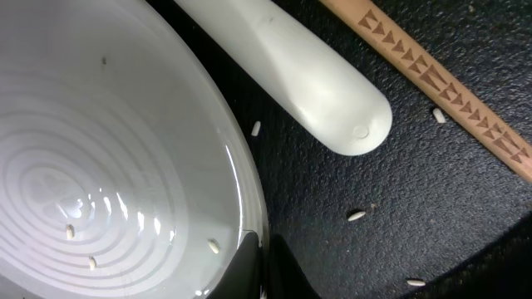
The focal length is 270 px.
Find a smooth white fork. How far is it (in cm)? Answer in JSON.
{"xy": [307, 83], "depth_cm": 7.9}
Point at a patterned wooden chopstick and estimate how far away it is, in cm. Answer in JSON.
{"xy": [440, 83], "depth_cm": 7.8}
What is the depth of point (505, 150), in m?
0.08
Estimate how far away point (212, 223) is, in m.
0.11
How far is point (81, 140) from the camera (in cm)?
10.3
